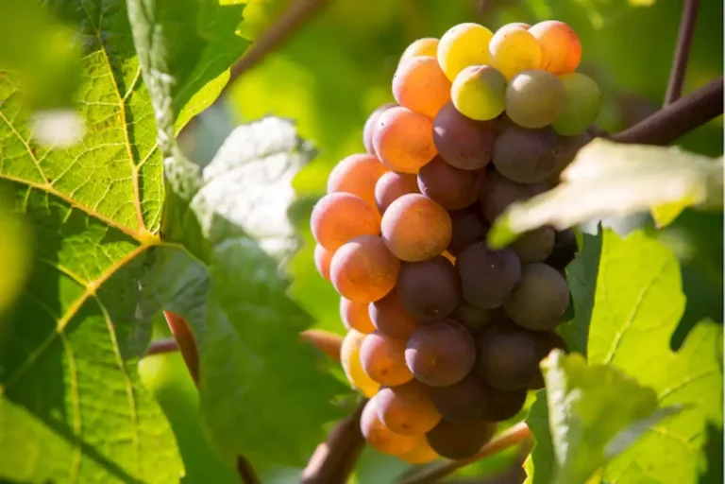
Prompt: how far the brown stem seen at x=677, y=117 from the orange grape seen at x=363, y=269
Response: 92 mm

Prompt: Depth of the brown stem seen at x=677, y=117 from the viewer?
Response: 350 mm

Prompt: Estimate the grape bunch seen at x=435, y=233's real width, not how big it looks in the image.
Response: 58 mm

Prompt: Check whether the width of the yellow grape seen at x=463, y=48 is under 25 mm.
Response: yes

